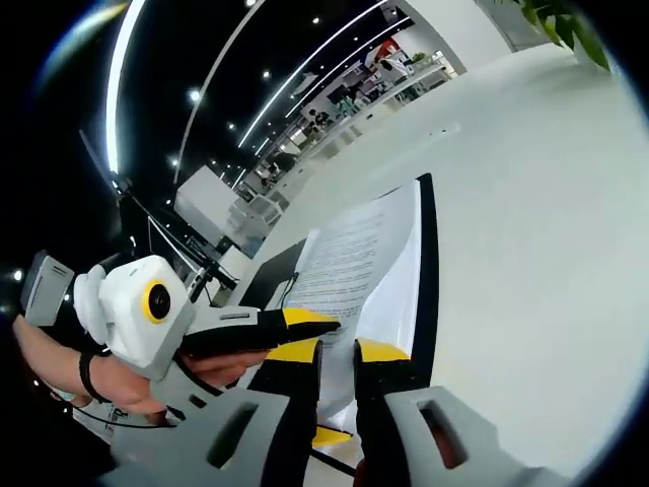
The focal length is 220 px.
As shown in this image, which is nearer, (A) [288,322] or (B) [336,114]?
(A) [288,322]

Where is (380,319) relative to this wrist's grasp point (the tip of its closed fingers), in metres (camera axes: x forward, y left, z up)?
(0.025, -0.032, 0.009)

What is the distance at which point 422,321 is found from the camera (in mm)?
133

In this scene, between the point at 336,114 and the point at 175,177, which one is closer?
the point at 175,177

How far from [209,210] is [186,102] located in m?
2.35

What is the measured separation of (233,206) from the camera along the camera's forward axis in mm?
3631

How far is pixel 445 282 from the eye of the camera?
140 mm

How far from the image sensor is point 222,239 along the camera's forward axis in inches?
164.12

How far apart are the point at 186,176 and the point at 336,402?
17.396 feet

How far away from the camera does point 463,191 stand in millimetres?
183

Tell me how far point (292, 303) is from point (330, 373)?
0.444 ft

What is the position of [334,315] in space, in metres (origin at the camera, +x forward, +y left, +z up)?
(0.195, -0.002, -0.063)

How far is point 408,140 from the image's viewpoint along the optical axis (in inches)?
15.94

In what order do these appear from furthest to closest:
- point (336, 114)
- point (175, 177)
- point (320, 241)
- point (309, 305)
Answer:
point (336, 114) → point (175, 177) → point (320, 241) → point (309, 305)

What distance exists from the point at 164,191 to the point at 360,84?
489.0 centimetres

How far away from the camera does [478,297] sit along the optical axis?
11.2 cm

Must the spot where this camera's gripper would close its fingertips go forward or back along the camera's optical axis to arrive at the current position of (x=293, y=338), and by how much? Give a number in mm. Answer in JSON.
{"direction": "forward", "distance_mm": 39}

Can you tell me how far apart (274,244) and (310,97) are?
18.132 feet

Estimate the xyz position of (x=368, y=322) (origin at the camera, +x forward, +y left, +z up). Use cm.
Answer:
(15.7, -2.8, -5.7)

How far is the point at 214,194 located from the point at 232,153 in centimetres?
122.4

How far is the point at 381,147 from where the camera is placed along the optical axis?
0.51 metres

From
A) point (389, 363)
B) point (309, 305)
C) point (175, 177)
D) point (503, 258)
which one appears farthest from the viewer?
point (175, 177)

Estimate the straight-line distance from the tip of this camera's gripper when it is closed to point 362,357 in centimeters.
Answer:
3.3

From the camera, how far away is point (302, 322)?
0.17m

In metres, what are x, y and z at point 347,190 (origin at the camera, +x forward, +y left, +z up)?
(0.463, -0.033, 0.129)

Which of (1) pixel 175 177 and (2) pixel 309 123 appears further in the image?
(2) pixel 309 123

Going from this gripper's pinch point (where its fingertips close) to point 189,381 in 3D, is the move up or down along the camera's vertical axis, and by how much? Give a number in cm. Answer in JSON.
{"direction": "down", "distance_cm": 2.7}
